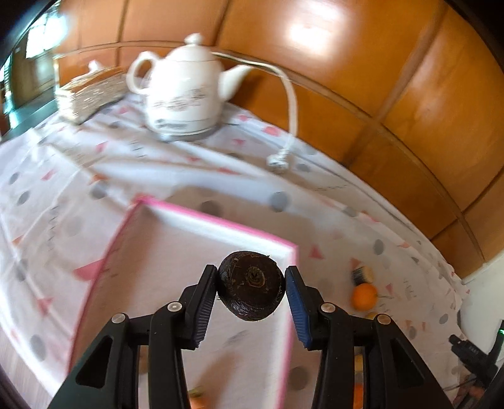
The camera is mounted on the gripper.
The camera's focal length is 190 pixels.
The tissue box near (111, 88) to the shallow pink-edged box near (160, 252), how far? Roughly is fine.
0.46 metres
What's the z-distance of the tissue box near (111, 88) from the camera? Roughly is fine.
0.31 metres
How wide is the dark fruit near (251, 282) from the gripper's point of view? Roughly is fine.
0.04 metres
Depth of the dark fruit near (251, 282) from the viewer? Roughly is fine.
0.11 metres
